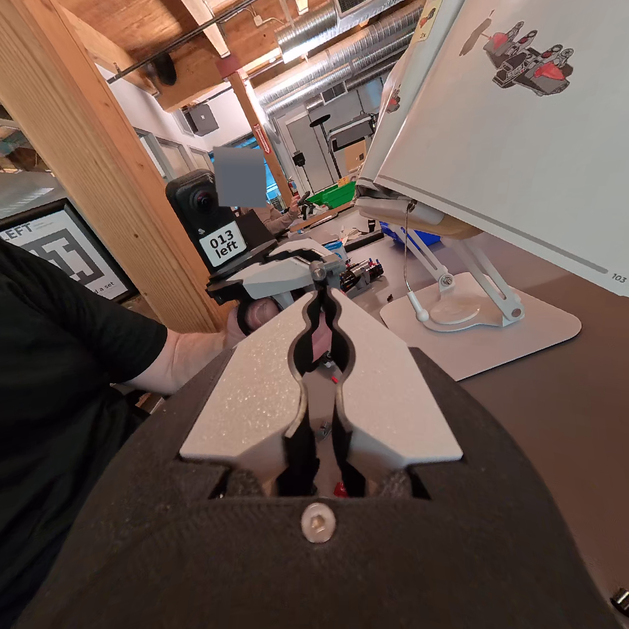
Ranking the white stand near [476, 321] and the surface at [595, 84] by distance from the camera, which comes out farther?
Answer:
That would be the white stand near [476, 321].
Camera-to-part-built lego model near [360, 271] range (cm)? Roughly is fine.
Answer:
59 centimeters.
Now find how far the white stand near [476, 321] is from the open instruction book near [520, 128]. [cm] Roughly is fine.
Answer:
roughly 23 centimeters
